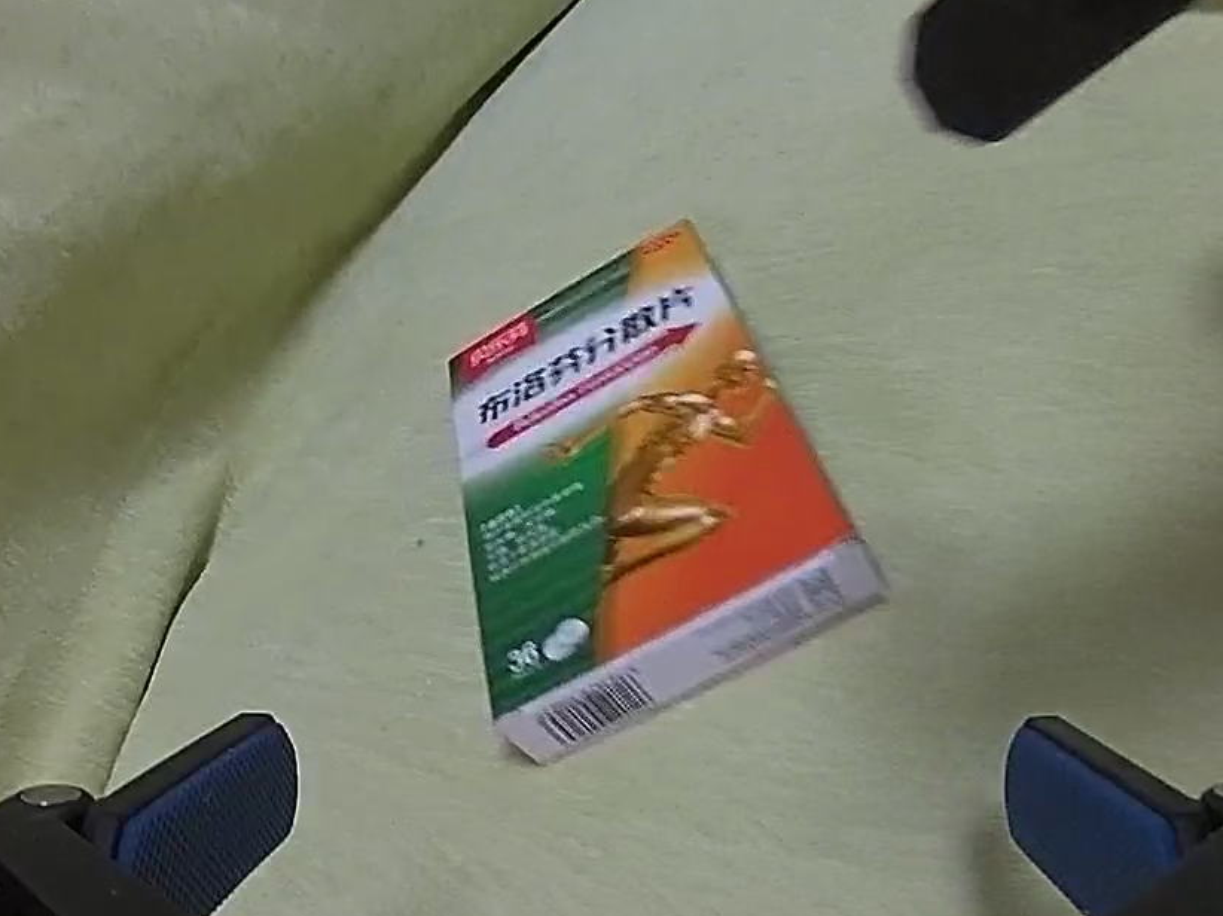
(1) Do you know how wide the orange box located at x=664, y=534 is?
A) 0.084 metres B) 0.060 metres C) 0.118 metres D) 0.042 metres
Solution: A
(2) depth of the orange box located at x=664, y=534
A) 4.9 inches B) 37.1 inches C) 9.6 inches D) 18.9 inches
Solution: C
